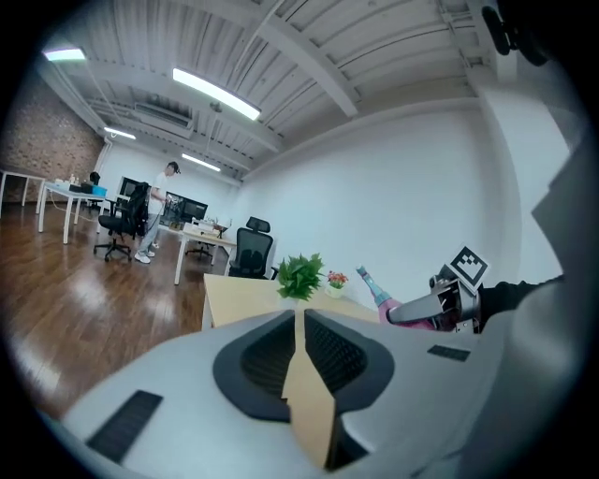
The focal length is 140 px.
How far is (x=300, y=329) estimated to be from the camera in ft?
2.745

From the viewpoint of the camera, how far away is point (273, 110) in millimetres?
3004

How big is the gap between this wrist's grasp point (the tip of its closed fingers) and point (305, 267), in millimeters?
726

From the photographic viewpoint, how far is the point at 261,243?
2857mm

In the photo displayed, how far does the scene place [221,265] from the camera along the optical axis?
4955 mm

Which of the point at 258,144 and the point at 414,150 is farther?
the point at 258,144

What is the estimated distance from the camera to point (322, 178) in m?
2.732

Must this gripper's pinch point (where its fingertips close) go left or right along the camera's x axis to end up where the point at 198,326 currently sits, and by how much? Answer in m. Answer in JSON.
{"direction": "left", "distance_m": 1.679}

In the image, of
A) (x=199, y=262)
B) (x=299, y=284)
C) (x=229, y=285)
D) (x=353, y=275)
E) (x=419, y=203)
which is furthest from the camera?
(x=199, y=262)

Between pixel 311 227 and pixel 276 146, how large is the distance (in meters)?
3.270

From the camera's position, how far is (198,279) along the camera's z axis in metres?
3.300

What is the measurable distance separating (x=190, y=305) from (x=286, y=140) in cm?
514.5

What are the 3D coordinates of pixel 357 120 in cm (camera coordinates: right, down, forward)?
(106.2, -222.2, 206.3)

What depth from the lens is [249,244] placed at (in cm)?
267.5

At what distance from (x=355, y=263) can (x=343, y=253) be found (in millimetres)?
240

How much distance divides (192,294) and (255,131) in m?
4.729

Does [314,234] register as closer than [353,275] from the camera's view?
No

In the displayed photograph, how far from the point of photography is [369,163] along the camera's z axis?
1.983m

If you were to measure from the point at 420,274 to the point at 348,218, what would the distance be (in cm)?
125.0

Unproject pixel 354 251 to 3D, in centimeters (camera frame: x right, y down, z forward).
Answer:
(77.4, 16.8, 193.6)

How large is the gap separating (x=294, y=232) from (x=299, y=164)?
6.242 ft

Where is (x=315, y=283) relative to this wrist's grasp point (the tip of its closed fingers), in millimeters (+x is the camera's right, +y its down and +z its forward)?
(89, 212, 724)

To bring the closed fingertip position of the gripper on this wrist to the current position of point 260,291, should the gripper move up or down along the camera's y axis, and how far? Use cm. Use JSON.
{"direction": "down", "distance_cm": 43.0}

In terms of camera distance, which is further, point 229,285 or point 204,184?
point 204,184

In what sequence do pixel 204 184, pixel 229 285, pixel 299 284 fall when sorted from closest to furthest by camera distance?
1. pixel 299 284
2. pixel 229 285
3. pixel 204 184

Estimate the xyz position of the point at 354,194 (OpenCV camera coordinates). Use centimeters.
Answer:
(86.4, -72.2, 211.0)

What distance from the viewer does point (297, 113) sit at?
9.766 feet
